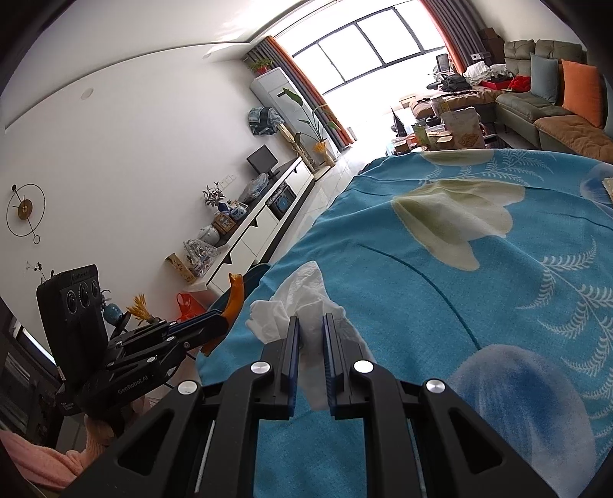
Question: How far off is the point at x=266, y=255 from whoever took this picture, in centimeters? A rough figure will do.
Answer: Its depth is about 208 cm.

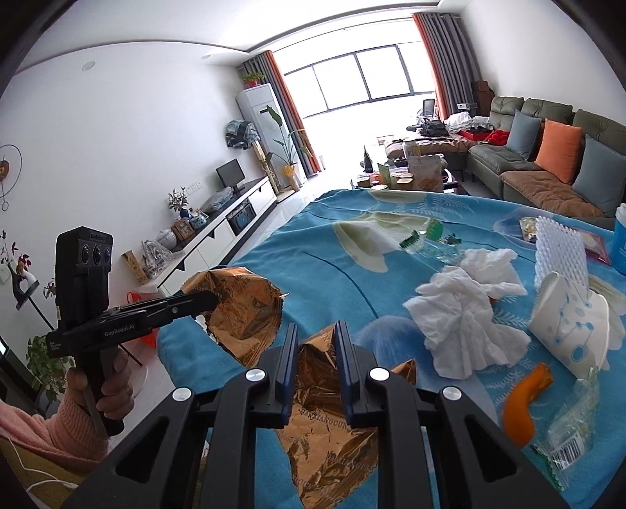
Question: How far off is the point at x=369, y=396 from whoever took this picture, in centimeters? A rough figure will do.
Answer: Its depth is about 7 cm.

